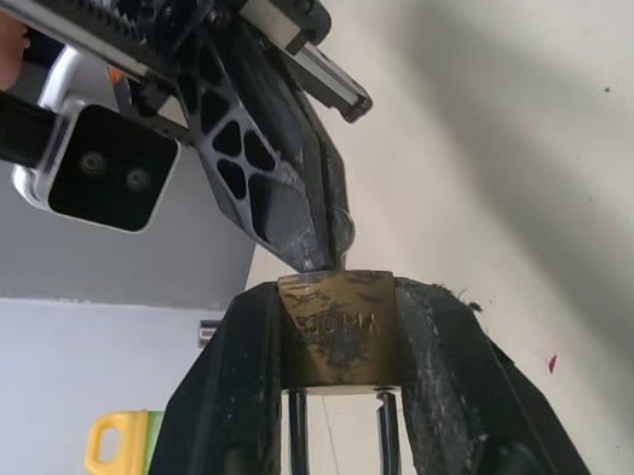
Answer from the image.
Question: Order the brass padlock at (339, 330) and the point at (465, 417) by distance to the camera: which is closest?
Answer: The point at (465, 417).

Question: Give me the depth of the point at (430, 41). Answer in centimeters.
Answer: About 27.3 cm.

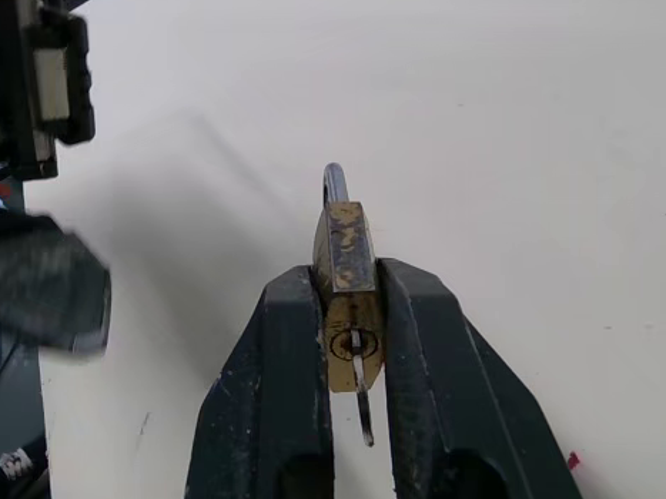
Question: Order the small yellow-brass padlock at (345, 274) and the point at (237, 134) by distance to the camera: which is closest?
Answer: The small yellow-brass padlock at (345, 274).

Question: Give me the depth of the point at (163, 267). Answer in centimeters.
Answer: About 26.9 cm.

